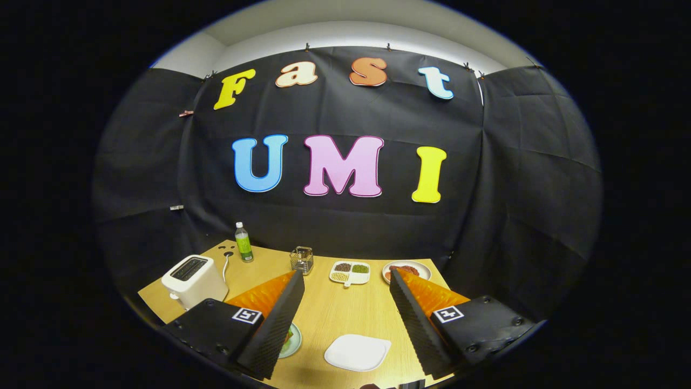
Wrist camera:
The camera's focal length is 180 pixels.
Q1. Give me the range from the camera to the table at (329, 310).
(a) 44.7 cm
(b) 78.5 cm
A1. (a) 44.7 cm

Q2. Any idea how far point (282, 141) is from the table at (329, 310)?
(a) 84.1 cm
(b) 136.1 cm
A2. (a) 84.1 cm

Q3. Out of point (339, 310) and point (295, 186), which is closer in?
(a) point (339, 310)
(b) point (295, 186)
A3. (a) point (339, 310)

